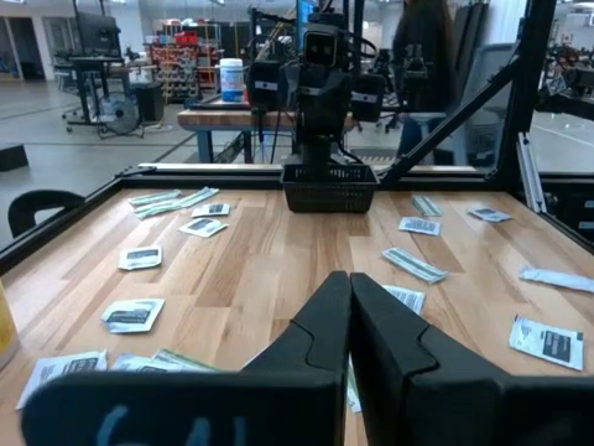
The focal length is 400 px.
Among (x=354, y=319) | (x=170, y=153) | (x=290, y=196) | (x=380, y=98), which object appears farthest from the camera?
(x=170, y=153)

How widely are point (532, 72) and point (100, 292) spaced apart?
0.718m

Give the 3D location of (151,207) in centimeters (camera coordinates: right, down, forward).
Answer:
(-23.7, -2.5, 66.9)

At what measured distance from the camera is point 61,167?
3.050 meters

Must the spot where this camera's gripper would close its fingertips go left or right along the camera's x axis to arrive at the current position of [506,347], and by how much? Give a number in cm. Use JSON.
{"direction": "right", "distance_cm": 17.2}

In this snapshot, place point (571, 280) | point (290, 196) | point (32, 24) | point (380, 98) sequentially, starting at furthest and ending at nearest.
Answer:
point (32, 24) → point (290, 196) → point (380, 98) → point (571, 280)

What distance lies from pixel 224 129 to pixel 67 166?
229.7 cm

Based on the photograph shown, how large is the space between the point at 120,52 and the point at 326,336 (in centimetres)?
435.9

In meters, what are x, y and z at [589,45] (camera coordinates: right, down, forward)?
(3.032, -1.842, 3.972)

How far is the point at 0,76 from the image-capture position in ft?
15.763

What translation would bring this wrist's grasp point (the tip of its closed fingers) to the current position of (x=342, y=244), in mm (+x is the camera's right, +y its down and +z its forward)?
(46, 9, 432)

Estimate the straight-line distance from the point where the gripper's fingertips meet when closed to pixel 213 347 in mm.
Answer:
277

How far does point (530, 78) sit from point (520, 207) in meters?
0.217

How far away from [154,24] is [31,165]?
207.8 centimetres

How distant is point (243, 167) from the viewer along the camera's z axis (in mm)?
828

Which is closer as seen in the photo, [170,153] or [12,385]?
[12,385]

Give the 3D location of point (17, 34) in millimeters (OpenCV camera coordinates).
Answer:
(-3129, -2120, 4642)

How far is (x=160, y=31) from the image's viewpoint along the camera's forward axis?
14.117 ft

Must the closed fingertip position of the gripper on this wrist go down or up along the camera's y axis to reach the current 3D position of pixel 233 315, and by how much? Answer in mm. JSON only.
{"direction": "down", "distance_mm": 71}

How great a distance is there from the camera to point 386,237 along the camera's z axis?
0.560m

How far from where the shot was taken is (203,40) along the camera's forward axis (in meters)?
4.257

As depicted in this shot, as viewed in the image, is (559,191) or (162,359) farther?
(559,191)

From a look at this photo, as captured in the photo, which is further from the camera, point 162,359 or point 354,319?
point 162,359

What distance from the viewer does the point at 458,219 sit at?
0.617 m

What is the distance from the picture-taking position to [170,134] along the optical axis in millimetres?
4059

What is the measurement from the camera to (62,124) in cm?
399.6

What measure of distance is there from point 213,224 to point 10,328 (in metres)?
0.294
